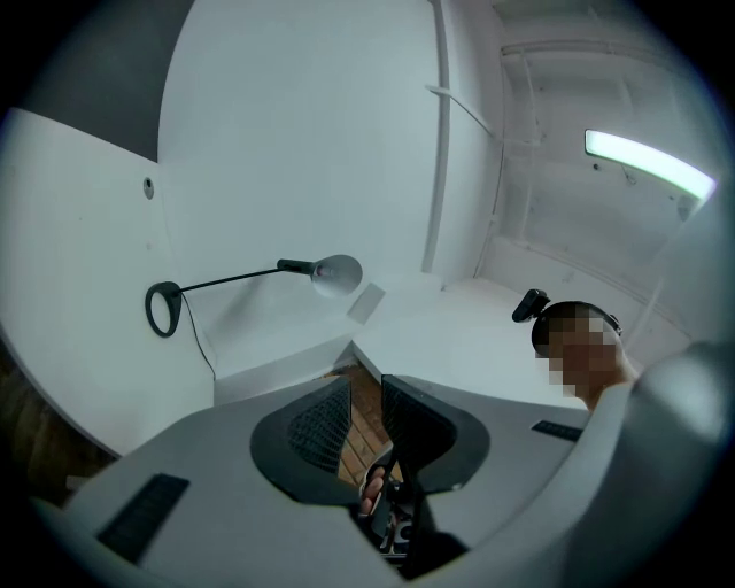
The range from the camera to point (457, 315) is 102 centimetres.
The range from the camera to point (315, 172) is 56 centimetres.
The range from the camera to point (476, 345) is 78 centimetres.
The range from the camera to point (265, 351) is 65 centimetres.
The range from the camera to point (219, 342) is 59 centimetres.
